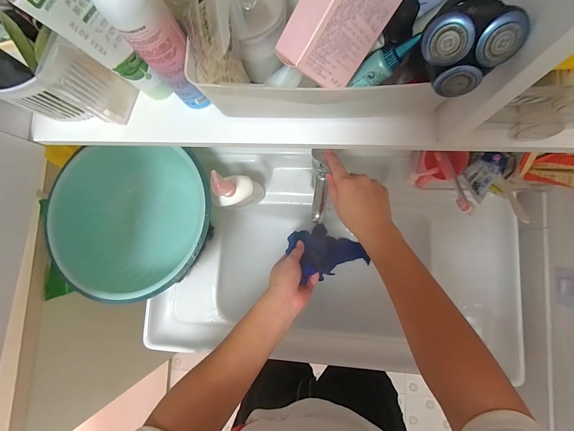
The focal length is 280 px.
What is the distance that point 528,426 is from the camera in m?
0.270

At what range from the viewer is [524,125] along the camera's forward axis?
10.52 inches

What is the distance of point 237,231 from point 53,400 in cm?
67.5

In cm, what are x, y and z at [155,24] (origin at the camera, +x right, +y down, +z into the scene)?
(-10.3, -15.0, 21.7)

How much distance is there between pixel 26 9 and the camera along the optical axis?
20.3cm

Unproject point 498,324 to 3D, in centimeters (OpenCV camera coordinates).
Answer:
(43.7, 22.6, 57.1)

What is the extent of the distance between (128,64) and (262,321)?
14.16 inches

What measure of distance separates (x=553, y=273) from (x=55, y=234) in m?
0.962

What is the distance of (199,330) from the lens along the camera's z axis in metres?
0.694

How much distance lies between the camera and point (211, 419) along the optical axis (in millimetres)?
358

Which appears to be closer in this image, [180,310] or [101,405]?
[180,310]

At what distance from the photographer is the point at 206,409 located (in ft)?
1.166

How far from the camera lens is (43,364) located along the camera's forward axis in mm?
710

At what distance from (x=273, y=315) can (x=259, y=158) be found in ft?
1.232

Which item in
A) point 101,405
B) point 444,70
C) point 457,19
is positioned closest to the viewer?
point 457,19

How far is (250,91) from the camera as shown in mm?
268

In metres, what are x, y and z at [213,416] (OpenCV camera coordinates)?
(-0.096, 0.262, 0.361)

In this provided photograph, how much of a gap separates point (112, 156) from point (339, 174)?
51.2 cm

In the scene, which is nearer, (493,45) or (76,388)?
(493,45)

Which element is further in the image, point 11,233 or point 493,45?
point 11,233

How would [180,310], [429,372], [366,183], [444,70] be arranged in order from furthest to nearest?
[180,310]
[366,183]
[429,372]
[444,70]

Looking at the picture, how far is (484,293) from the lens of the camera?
1.951 feet

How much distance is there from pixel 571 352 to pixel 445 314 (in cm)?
33.7
